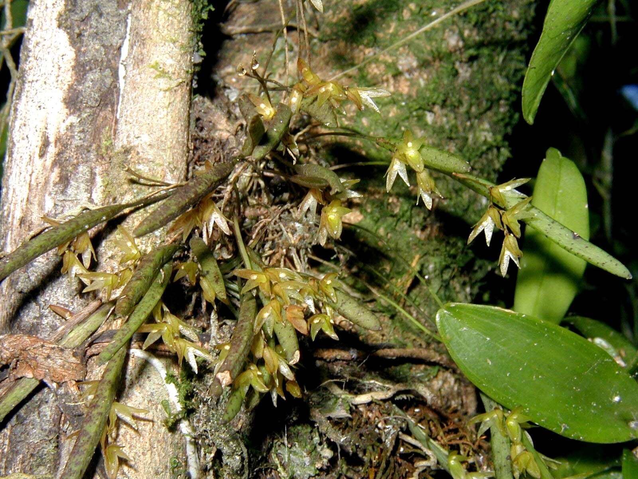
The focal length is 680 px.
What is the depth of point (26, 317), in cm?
20.0
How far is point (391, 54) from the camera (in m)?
0.258
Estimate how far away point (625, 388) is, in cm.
20.9
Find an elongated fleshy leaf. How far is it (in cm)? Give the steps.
Location: (554, 230)
Endpoints: (451, 175), (630, 276)
Span in pixels = sqrt((630 - 451)^2 + (276 - 175)^2) = 206 px
Actual span: about 6.0 cm
Distance = focal length * actual span / span in pixels = 680 * 6.0 / 206 = 19.8 cm
